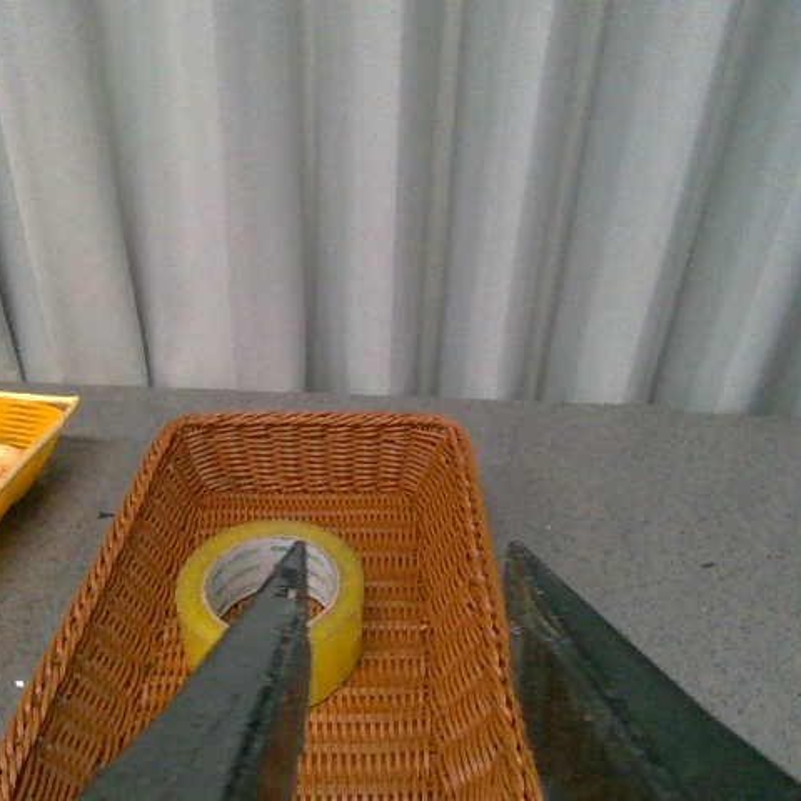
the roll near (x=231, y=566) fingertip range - 330 millimetres.
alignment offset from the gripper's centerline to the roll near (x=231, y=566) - Left 75 millimetres, then down 222 millimetres.
